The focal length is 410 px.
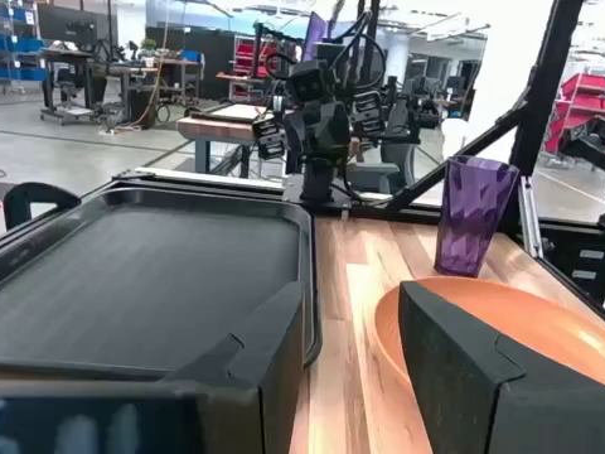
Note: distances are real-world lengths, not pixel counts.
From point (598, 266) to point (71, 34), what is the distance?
6077 millimetres

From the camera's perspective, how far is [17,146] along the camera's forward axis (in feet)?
13.770

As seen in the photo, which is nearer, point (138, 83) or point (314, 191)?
point (314, 191)

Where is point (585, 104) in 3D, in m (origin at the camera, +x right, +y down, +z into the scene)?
(3.269, -1.421, 4.550)

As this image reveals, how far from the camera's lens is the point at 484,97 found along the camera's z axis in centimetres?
422.0

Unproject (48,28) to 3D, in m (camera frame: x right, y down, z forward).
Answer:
(-3.101, -2.428, 5.090)

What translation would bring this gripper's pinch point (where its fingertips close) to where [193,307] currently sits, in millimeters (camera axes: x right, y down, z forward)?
(-129, 64, 323)

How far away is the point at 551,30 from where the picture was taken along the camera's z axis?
0.655m

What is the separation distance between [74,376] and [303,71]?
0.438m

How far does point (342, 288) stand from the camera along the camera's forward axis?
0.507 metres

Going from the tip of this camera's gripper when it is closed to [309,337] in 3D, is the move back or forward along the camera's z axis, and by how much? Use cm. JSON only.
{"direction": "forward", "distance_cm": 26.9}

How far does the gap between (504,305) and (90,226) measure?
1.882 feet

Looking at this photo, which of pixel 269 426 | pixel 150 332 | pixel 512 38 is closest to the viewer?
pixel 269 426

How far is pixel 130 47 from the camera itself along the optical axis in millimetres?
5227

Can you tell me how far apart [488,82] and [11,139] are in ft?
16.767

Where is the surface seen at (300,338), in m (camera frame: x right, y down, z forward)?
(0.000, 0.026, 0.093)

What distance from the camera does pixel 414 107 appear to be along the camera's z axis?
171.9cm

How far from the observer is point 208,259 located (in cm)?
54.1

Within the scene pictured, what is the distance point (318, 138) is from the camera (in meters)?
0.535

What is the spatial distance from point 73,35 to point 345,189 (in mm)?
5736

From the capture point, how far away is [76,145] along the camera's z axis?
448.2cm

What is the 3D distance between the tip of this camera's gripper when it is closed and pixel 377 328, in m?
0.281

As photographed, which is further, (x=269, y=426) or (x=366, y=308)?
(x=366, y=308)

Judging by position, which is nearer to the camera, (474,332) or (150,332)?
(474,332)

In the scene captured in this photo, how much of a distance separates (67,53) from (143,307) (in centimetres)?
582.2

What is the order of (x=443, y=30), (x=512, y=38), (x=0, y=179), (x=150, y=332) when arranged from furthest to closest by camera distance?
(x=443, y=30) → (x=512, y=38) → (x=0, y=179) → (x=150, y=332)

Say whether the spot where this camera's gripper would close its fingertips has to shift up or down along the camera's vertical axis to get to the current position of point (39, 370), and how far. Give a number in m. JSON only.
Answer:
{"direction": "down", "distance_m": 0.091}
